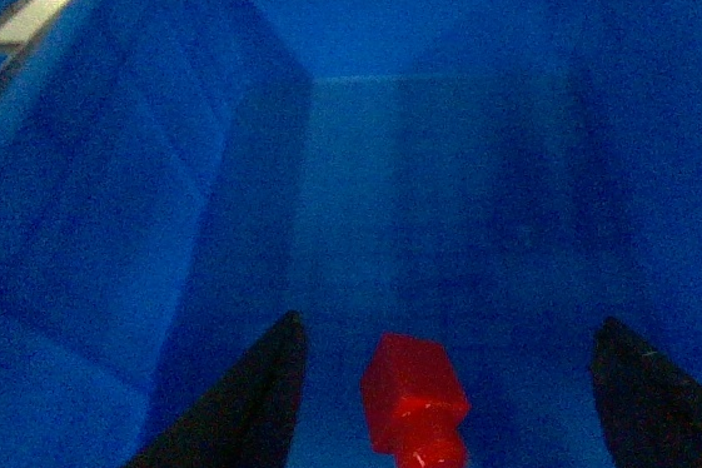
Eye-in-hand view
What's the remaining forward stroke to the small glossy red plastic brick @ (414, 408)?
About 0.065 meters
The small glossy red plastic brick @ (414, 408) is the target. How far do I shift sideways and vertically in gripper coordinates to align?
Left 0.004 meters, then down 0.113 meters
